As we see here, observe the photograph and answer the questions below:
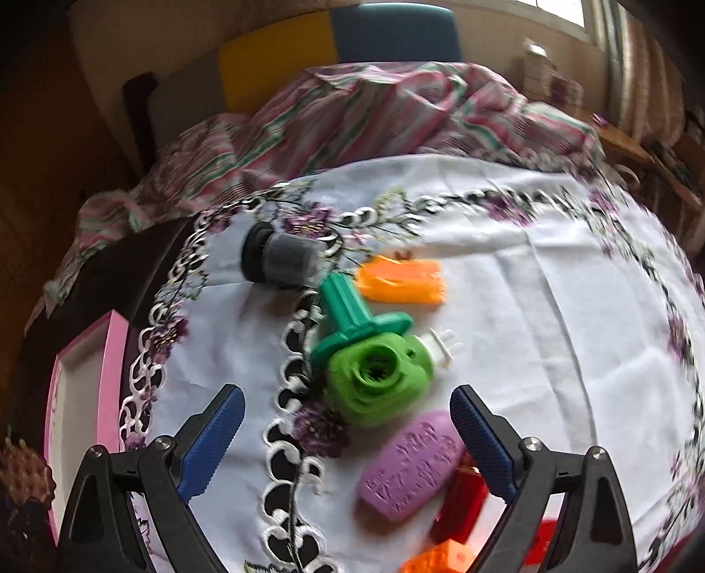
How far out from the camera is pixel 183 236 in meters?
0.341

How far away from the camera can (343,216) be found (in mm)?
291

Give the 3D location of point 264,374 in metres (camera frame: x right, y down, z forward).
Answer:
(-0.063, 0.051, 0.199)

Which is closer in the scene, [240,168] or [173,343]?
[173,343]

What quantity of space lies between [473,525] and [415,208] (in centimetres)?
29.1

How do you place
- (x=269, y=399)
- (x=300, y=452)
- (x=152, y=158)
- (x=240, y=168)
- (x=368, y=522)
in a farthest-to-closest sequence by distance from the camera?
1. (x=152, y=158)
2. (x=240, y=168)
3. (x=269, y=399)
4. (x=300, y=452)
5. (x=368, y=522)

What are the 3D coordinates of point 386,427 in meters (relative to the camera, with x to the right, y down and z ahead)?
(0.026, 0.078, 0.163)

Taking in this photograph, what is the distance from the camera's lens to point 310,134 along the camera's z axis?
0.452 meters

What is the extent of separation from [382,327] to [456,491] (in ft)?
0.370

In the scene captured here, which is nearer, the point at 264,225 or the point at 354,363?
the point at 354,363

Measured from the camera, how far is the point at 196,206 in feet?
1.494

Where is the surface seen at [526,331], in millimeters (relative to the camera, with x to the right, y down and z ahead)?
(143, 18, 180)

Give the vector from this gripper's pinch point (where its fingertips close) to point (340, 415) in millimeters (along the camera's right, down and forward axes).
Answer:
(-5, 36, 43)

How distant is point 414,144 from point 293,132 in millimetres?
265

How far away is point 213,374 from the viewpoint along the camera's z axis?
204mm

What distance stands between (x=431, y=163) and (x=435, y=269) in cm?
20.2

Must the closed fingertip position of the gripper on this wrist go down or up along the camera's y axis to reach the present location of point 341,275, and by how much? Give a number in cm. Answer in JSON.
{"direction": "up", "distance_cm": 6.1}

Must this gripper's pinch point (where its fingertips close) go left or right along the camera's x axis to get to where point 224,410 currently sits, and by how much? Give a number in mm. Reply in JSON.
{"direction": "left", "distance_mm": 48}

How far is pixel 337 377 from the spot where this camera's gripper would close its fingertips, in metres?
0.028

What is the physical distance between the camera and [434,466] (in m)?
0.123

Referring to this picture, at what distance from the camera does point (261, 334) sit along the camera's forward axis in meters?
0.220

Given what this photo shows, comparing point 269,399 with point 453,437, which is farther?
point 269,399

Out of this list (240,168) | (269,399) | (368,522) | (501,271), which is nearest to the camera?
(368,522)

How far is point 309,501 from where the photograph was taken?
0.140 metres

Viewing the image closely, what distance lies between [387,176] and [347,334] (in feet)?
0.791

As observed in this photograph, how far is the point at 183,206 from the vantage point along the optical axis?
0.448m

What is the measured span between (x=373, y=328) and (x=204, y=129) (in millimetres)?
807
